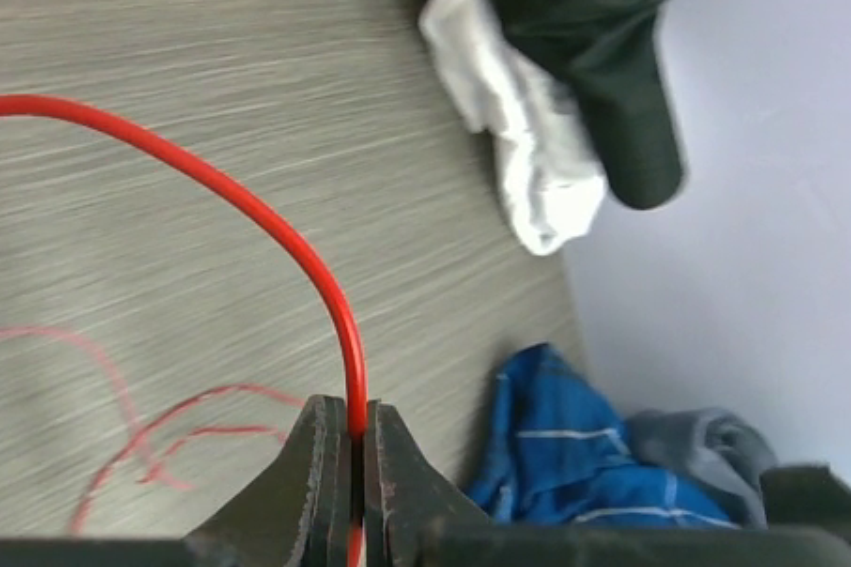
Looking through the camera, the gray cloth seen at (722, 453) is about 17.8 inches away.
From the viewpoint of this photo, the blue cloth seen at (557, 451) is 17.5 inches away.
